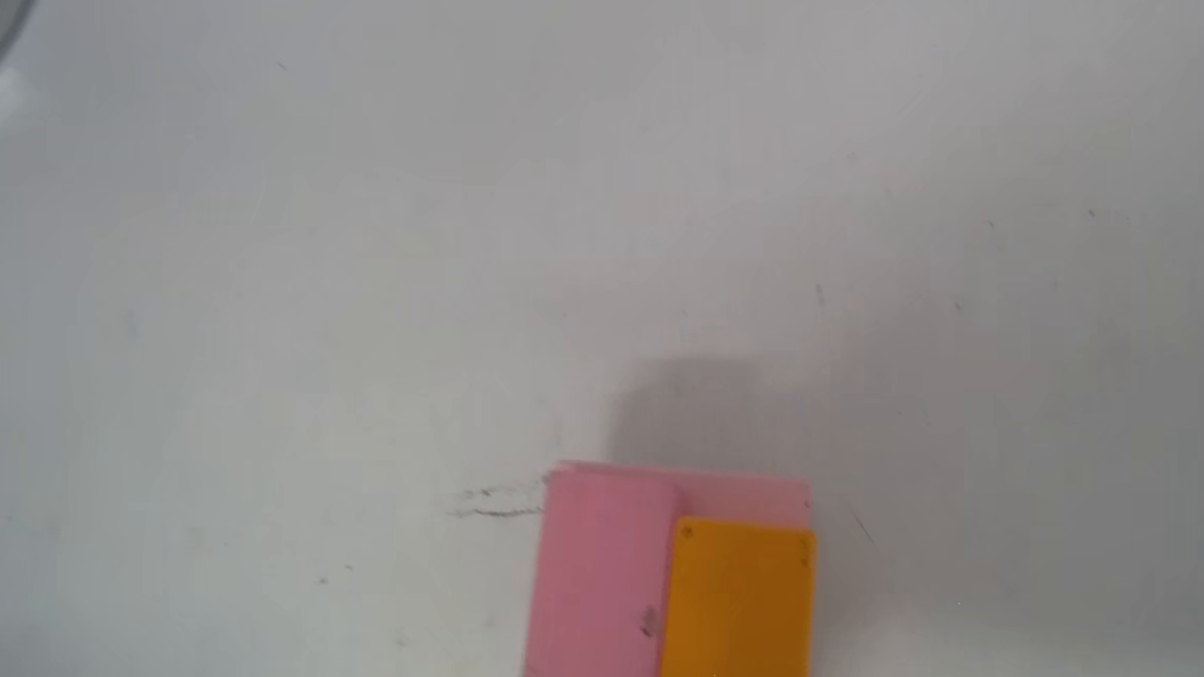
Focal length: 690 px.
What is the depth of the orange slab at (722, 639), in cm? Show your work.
Physical size ≈ 2.7 cm
Edge pixels: (664, 633), (809, 648)
Apparent size = √((809 − 664)² + (648 − 633)²) = 146 px
Depth = focal length × physical size / apparent size = 690 × 2.7 / 146 = 12.8 cm
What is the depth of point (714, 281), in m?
0.195
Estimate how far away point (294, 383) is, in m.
0.217
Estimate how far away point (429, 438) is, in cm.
20.4
